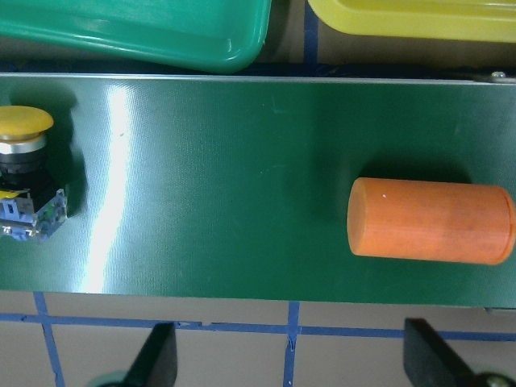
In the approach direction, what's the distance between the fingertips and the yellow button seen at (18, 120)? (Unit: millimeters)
56
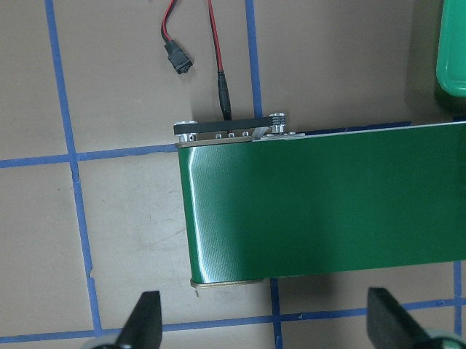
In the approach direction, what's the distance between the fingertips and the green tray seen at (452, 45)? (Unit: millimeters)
268
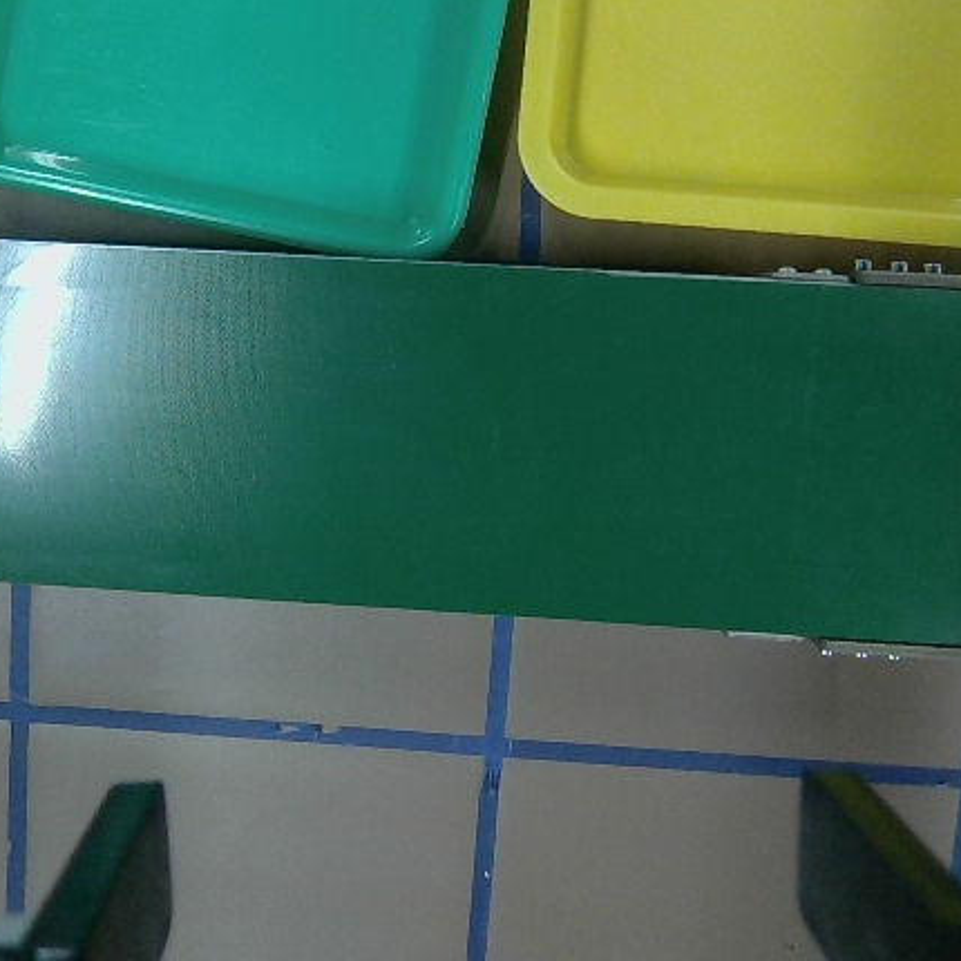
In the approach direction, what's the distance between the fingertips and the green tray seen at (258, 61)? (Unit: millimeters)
358
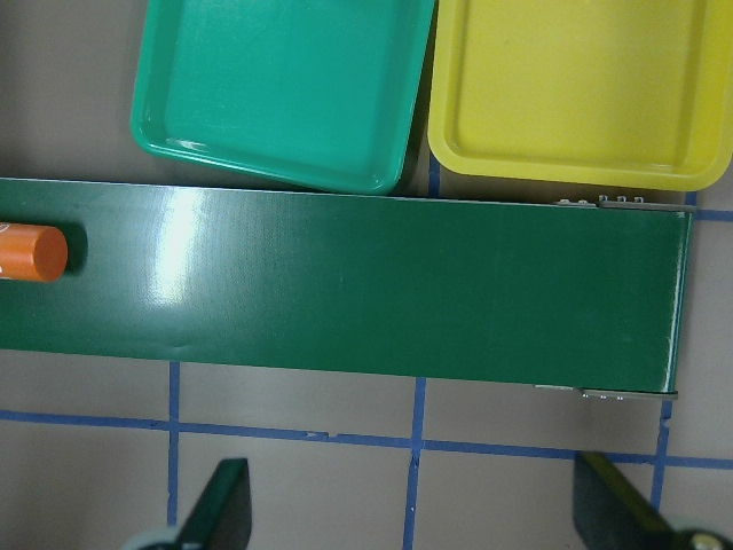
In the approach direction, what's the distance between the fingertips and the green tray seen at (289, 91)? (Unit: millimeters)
361
